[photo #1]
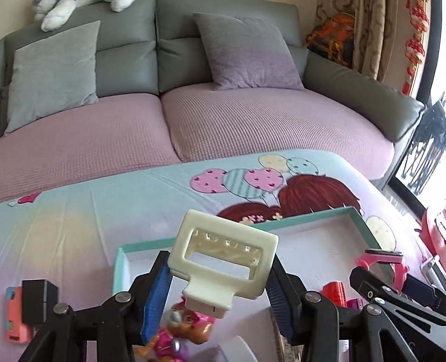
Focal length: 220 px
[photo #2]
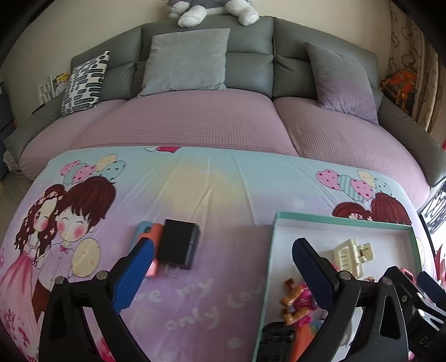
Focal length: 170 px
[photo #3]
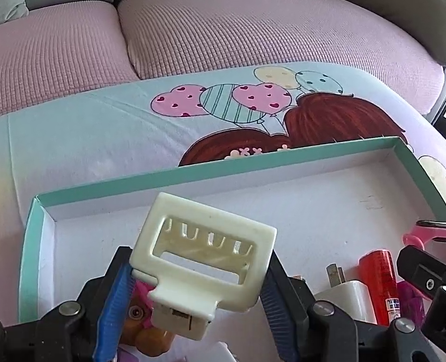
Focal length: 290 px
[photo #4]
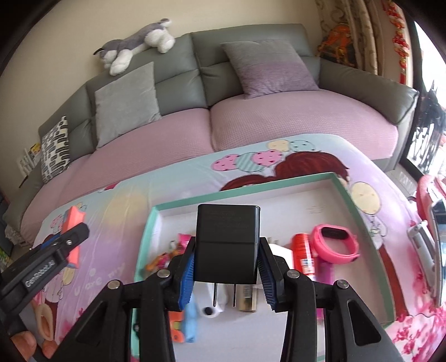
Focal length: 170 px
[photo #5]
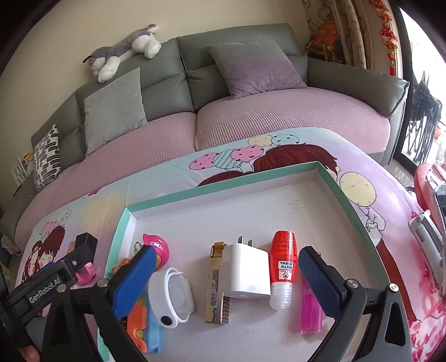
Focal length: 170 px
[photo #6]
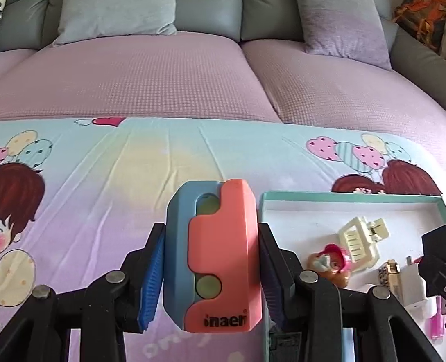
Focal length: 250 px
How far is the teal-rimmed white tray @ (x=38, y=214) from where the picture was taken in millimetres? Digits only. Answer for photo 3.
152
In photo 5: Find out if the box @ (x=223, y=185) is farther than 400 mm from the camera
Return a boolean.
false
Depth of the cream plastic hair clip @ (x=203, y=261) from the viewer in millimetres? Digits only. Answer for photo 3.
116
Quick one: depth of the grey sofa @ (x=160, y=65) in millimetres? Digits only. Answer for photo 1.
775
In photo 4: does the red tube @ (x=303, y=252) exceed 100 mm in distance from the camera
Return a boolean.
true
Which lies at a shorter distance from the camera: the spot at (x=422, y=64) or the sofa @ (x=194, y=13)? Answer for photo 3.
sofa @ (x=194, y=13)
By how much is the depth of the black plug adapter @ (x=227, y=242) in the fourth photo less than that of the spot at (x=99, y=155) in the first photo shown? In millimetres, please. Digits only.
282
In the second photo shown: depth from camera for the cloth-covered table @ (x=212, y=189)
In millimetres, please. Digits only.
257
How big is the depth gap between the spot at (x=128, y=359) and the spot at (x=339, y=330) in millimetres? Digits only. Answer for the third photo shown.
44
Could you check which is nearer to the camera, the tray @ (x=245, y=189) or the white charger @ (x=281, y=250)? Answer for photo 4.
white charger
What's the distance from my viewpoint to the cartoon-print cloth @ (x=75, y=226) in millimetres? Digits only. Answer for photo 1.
232
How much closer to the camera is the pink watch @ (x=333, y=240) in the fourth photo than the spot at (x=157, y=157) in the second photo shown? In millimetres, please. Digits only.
133
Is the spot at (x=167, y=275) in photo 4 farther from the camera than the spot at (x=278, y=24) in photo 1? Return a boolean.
false
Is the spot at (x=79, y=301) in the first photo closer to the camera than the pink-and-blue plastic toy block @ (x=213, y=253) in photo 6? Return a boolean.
false
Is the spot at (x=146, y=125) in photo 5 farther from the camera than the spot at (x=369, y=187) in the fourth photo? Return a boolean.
true
